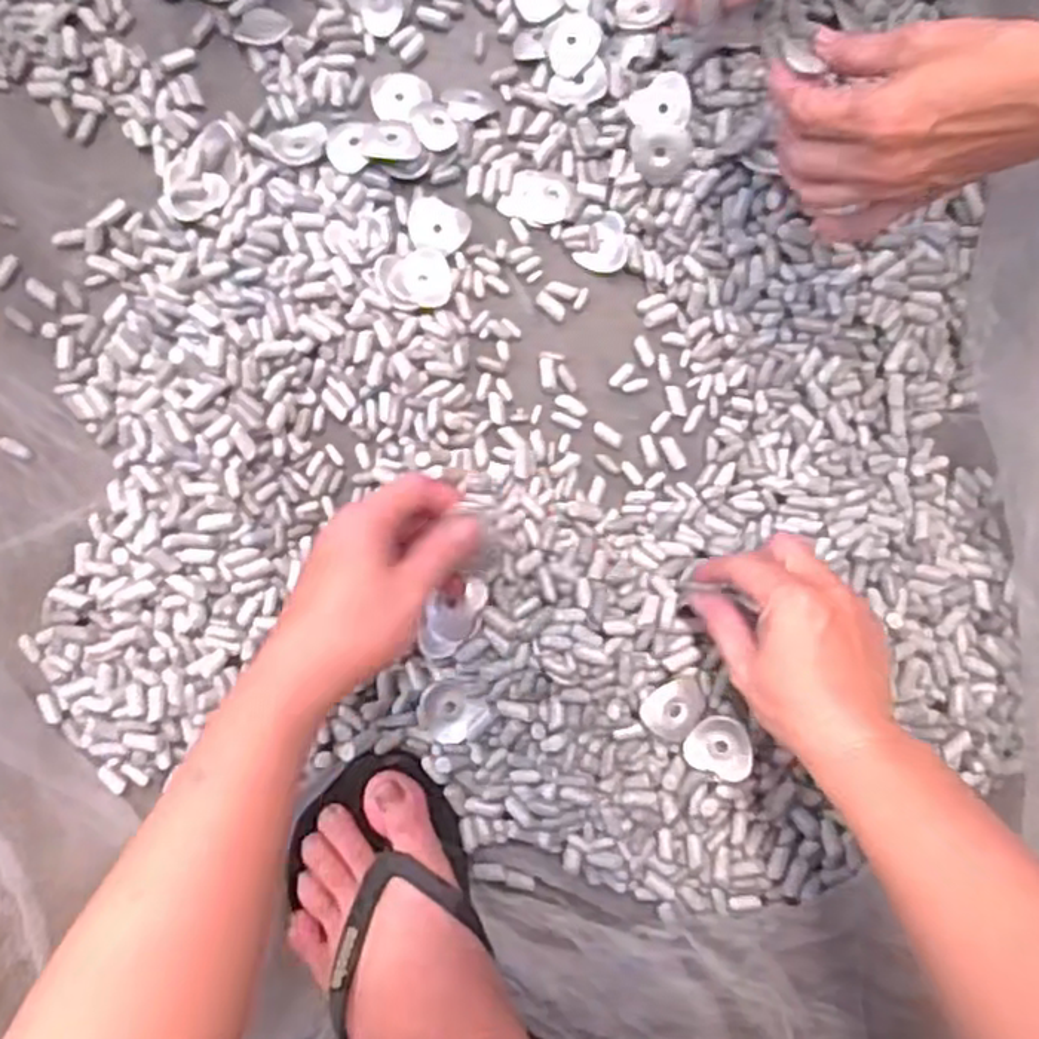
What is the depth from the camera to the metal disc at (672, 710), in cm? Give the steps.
Opposite edges: (695, 680), (652, 734)
True size across the line of sight ≈ 3.7 cm
Size in the image = √((695 − 652)² + (734 − 680)²) = 69 px
Focal length ≈ 940 px
Depth = focal length × true size ÷ size in the image = 940 × 3.7 ÷ 69 = 50.4 cm
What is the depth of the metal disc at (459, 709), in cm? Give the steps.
Opposite edges: (417, 713), (491, 713)
True size across the line of sight ≈ 4.1 cm
Size in the image = 491 − 417 = 74 px
Depth = focal length × true size ÷ size in the image = 940 × 4.1 ÷ 74 = 52.1 cm
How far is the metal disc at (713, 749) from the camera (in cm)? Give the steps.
Opposite edges: (681, 749), (753, 749)
True size across the line of sight ≈ 3.9 cm
Size in the image = 753 − 681 = 72 px
Depth = focal length × true size ÷ size in the image = 940 × 3.9 ÷ 72 = 50.9 cm
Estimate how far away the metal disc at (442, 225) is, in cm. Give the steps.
Opposite edges: (406, 225), (471, 225)
True size across the line of sight ≈ 3.9 cm
Size in the image = 471 − 406 = 65 px
Depth = focal length × true size ÷ size in the image = 940 × 3.9 ÷ 65 = 56.4 cm
